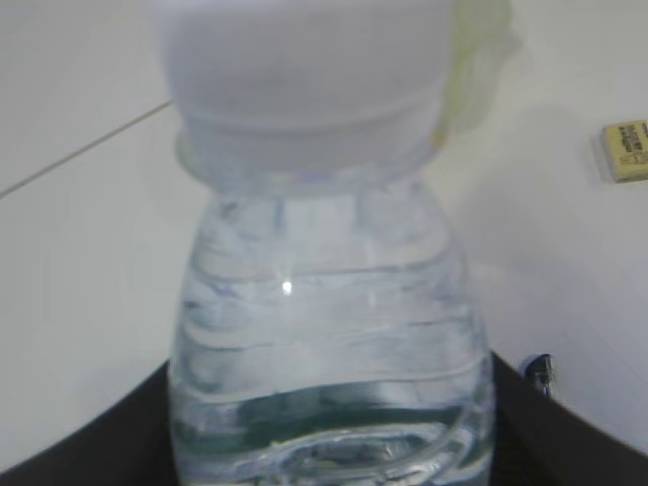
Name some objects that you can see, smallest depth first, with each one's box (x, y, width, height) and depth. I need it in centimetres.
- small black metal object: [523, 354, 33, 45]; 23.9 cm
- small yellow box: [603, 120, 45, 62]; 27.5 cm
- pale green object: [433, 0, 79, 148]; 35.1 cm

